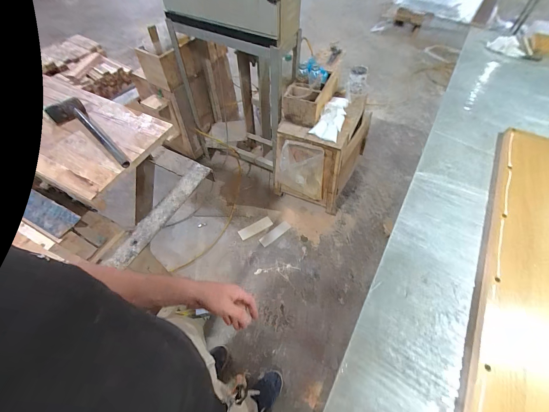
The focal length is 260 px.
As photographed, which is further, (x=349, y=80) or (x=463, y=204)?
(x=349, y=80)

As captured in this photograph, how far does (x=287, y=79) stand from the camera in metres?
1.52

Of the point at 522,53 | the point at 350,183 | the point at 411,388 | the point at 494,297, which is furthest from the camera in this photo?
the point at 350,183

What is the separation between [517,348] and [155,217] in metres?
0.92

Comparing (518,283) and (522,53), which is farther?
(522,53)

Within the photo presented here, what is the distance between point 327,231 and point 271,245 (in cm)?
34.4

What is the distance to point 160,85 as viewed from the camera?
5.466ft

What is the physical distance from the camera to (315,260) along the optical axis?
1497mm

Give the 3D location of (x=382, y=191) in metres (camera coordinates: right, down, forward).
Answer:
(0.732, -0.099, 1.764)

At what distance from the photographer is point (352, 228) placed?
1.61 metres

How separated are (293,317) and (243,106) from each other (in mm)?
1576

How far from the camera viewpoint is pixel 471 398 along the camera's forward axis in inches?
18.74

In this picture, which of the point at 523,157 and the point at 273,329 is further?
the point at 273,329

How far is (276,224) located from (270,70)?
34.04 inches

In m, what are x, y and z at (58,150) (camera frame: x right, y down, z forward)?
(-0.608, -0.156, 0.736)

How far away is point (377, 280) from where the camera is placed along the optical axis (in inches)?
24.34

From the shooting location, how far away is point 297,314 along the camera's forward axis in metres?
1.34

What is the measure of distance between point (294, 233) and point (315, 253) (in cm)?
17.7

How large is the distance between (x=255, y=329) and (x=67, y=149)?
1.08m

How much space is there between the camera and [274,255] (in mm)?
1516

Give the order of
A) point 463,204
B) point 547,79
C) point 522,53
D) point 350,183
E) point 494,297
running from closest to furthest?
point 494,297 < point 463,204 < point 547,79 < point 522,53 < point 350,183

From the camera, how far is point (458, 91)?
1083mm

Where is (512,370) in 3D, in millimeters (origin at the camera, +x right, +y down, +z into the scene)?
(450, 312, 494)
